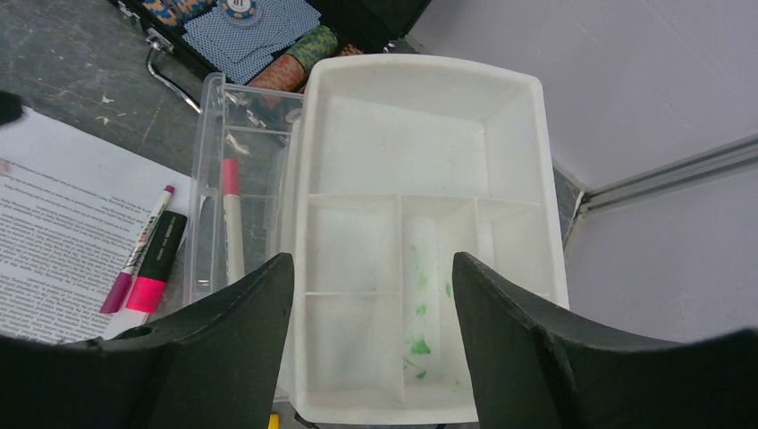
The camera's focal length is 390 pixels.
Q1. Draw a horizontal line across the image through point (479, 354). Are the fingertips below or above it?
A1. above

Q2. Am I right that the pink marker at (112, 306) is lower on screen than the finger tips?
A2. yes

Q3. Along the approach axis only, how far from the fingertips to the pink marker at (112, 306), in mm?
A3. 87 mm

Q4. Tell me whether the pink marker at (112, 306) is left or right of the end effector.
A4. left

